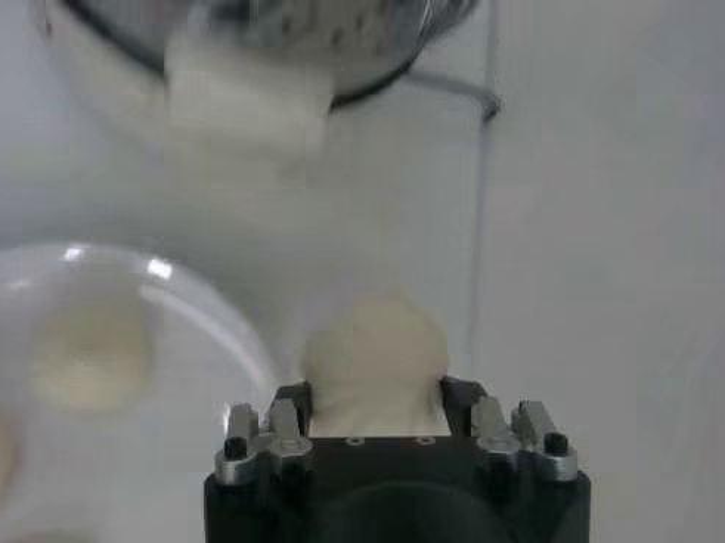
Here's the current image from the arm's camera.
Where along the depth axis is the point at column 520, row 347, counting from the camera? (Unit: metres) Around 0.563m.
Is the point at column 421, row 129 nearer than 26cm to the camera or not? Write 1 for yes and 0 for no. 0
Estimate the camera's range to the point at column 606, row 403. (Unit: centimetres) 61.7cm or so.
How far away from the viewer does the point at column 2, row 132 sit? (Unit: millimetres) I'd estimate 359mm.
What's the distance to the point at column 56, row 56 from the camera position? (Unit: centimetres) Depth: 37.9cm.
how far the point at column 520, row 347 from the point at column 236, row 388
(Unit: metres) Close to 0.329m.
